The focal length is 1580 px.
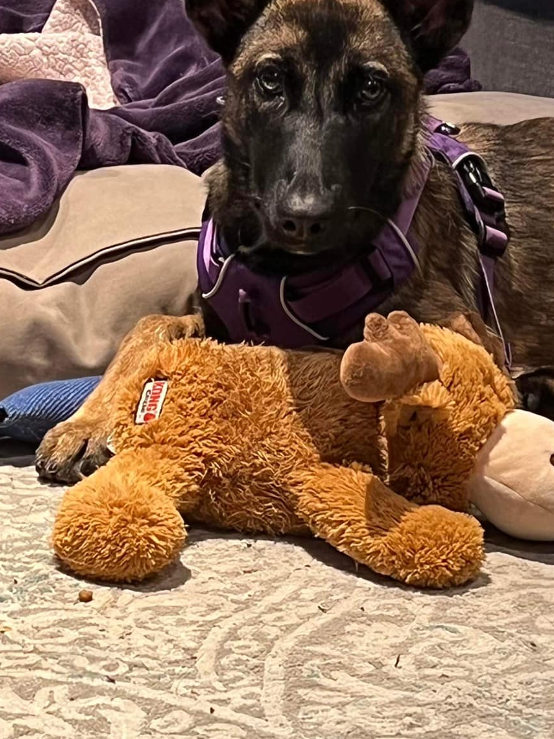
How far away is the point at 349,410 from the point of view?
2.20 m

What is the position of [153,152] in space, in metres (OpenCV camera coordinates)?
(-0.24, -0.43, 3.11)

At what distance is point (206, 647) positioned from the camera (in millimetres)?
1920

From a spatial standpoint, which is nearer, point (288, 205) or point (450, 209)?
point (288, 205)

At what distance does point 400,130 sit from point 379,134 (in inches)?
2.3

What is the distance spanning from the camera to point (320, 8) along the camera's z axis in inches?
94.0

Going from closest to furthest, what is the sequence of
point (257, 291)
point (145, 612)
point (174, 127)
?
point (145, 612) < point (257, 291) < point (174, 127)

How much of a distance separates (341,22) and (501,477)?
0.73 m

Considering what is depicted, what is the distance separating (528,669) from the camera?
6.26ft

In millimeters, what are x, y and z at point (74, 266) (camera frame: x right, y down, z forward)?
(-351, -179, 2735)

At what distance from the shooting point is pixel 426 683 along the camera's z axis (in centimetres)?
186

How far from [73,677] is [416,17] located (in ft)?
4.01

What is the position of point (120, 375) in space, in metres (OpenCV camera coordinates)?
(-0.24, 0.01, 2.42)

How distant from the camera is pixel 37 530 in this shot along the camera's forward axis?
2235 mm

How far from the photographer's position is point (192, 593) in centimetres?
207

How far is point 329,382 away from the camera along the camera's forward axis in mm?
2219

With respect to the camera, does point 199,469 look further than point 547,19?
No

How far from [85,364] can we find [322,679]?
3.33ft

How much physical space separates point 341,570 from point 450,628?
0.70 ft

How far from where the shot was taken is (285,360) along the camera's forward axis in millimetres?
2271

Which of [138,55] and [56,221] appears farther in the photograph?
[138,55]

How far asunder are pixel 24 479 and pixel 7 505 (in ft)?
0.36

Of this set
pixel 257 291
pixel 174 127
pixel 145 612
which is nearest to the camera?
pixel 145 612
